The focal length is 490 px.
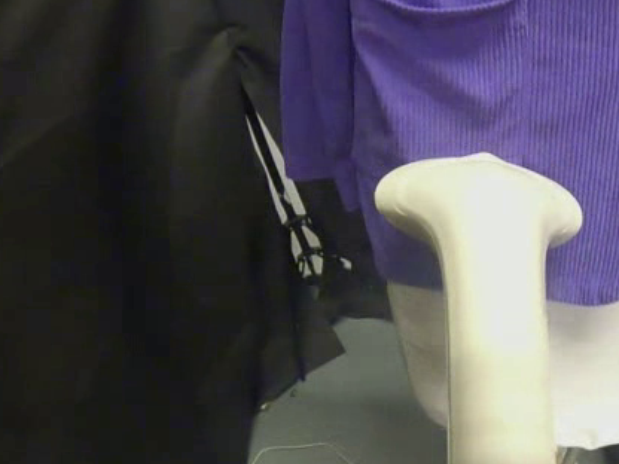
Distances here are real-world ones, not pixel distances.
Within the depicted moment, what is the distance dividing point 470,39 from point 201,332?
104.8 cm

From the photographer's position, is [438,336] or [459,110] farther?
[438,336]

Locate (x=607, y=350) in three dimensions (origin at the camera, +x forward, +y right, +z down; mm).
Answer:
(332, 241, 107)

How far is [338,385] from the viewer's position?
1489 mm

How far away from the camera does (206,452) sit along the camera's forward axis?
115.4cm

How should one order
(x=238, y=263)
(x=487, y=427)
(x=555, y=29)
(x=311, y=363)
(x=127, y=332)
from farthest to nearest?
(x=311, y=363) → (x=238, y=263) → (x=127, y=332) → (x=555, y=29) → (x=487, y=427)

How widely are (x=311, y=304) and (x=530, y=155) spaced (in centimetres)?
122.9

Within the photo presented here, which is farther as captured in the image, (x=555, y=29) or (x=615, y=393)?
(x=615, y=393)

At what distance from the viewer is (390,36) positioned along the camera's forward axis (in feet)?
0.896

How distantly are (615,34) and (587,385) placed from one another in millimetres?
336

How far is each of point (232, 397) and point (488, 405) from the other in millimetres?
1275

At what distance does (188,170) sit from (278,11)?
435 mm

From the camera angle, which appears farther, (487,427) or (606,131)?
(606,131)

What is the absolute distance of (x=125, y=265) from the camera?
38.06 inches

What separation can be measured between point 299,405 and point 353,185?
4.085 ft

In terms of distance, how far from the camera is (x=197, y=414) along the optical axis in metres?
1.148

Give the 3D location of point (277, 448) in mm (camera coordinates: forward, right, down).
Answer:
(1340, -139, 712)

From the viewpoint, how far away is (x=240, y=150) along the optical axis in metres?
1.173

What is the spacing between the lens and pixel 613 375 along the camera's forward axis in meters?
0.340

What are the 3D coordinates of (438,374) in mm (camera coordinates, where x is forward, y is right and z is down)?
(387, 107, 138)

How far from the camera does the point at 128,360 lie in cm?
96.6

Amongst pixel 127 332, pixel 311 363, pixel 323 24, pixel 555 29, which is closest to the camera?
pixel 555 29

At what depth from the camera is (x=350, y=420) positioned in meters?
1.369
